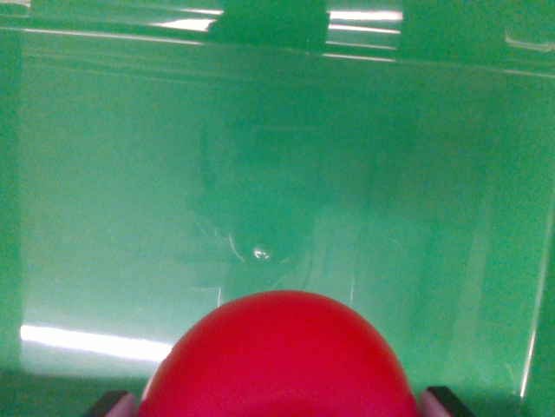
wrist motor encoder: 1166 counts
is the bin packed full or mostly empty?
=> it looks mostly empty, with lots of bare floor showing.
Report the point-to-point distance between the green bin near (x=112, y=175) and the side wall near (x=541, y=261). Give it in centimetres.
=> 25.7 cm
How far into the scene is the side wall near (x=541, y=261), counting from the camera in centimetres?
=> 32.0 cm
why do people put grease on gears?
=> it cuts down friction and wear between the teeth.
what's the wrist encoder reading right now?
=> 1166 counts
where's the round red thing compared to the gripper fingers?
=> it's between the two fingers, at the bottom edge of the view.
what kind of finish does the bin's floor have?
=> smooth and glossy, with bright reflections
